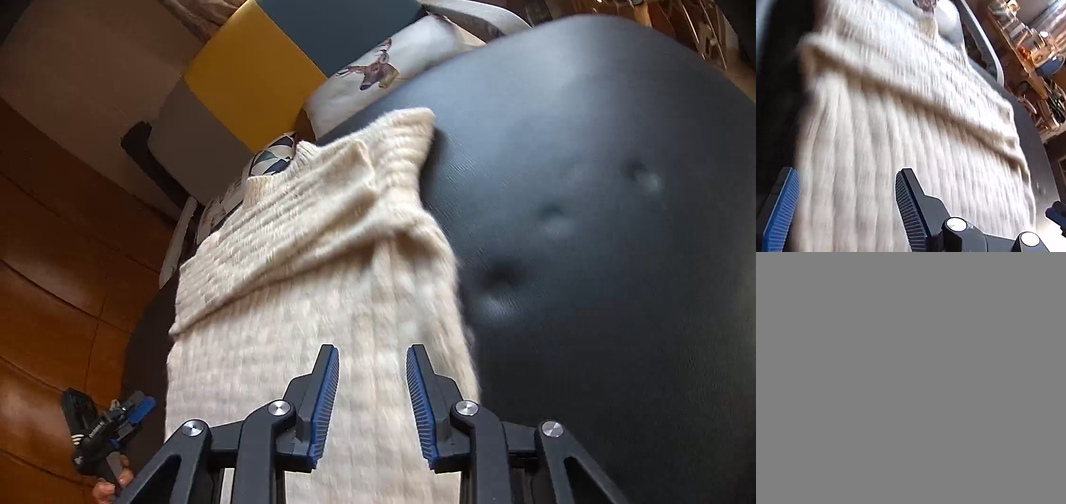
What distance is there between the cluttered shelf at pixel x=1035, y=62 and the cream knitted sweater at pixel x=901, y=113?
Approx. 165.2 cm.
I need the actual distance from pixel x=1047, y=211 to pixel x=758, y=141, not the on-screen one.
Approx. 53.1 cm.
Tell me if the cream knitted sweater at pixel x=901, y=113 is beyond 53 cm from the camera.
No.
